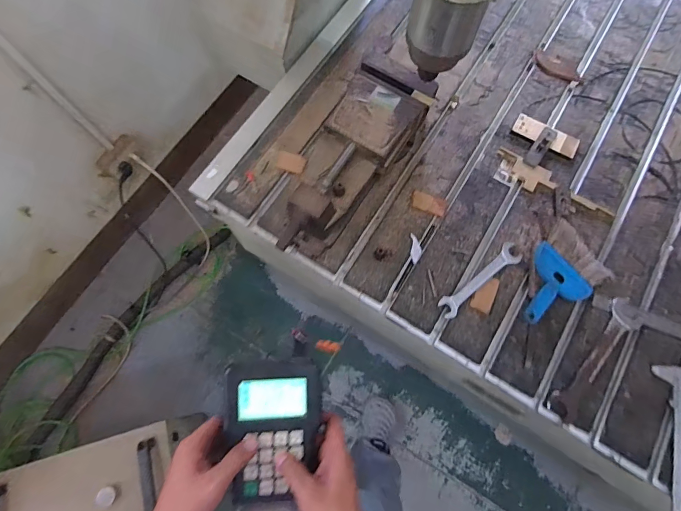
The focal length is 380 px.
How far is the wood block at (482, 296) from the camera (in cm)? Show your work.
Edge pixels: (493, 278), (480, 312)
Real size across the view: about 6.7 cm
Size in the image = sqrt((493 - 480)^2 + (312 - 278)^2) = 36 px
Depth = focal length * real size / size in the image = 380 * 6.7 / 36 = 70.7 cm
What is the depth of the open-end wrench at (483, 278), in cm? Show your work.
Edge pixels: (440, 306), (513, 244)
Real size across the view: about 17.8 cm
Size in the image = sqrt((513 - 440)^2 + (306 - 244)^2) = 96 px
Depth = focal length * real size / size in the image = 380 * 17.8 / 96 = 70.5 cm
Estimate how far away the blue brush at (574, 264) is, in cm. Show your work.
Edge pixels: (527, 320), (598, 260)
Real size across the view: about 16.9 cm
Size in the image = sqrt((598 - 527)^2 + (320 - 260)^2) = 93 px
Depth = focal length * real size / size in the image = 380 * 16.9 / 93 = 69.1 cm
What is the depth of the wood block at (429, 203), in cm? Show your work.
Edge pixels: (411, 196), (446, 209)
Real size across the view: about 7.4 cm
Size in the image = sqrt((446 - 411)^2 + (209 - 196)^2) = 37 px
Depth = focal length * real size / size in the image = 380 * 7.4 / 37 = 76.0 cm
